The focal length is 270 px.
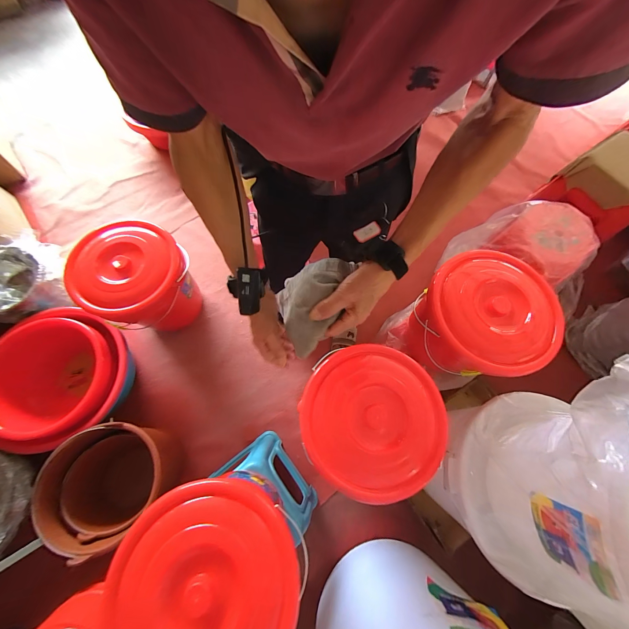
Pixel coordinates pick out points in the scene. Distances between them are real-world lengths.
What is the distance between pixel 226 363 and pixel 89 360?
1.981 ft

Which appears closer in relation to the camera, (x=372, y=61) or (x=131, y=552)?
(x=372, y=61)

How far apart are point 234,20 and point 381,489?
702 millimetres

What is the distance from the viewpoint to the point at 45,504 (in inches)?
30.07

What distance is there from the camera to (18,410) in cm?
91.0

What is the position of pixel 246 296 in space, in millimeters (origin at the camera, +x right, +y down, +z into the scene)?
(-103, -27, 405)

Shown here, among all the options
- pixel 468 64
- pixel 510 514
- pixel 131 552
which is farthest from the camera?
pixel 510 514

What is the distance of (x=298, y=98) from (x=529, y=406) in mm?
877

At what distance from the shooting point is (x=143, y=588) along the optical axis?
0.455m

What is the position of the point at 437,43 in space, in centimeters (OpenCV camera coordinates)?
(8.5, -18.8, 18.7)

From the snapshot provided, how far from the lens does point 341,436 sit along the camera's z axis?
585 millimetres

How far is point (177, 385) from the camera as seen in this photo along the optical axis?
1.161 m

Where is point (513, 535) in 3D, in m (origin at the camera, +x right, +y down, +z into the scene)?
(0.453, 0.503, 0.616)

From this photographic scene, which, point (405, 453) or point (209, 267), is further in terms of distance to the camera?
point (209, 267)

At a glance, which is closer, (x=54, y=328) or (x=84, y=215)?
(x=54, y=328)

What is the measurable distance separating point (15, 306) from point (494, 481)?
168.6cm

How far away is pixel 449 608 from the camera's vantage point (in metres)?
0.634

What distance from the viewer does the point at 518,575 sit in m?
0.580

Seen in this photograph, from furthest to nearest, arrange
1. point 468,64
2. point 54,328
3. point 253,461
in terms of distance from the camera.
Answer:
point 54,328 → point 253,461 → point 468,64

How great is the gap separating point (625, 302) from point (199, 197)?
1663 mm

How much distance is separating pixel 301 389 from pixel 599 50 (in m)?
1.136

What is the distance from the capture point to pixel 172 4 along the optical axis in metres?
0.181

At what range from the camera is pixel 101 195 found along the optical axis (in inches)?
59.98
